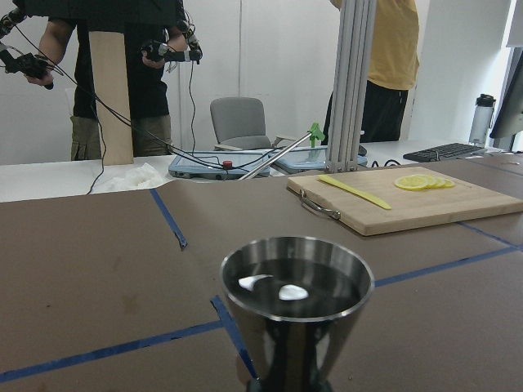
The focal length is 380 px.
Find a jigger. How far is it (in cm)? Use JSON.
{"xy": [297, 291], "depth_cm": 13.2}
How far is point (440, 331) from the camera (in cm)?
33.2
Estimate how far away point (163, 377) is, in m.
0.27
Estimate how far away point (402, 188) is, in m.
0.67
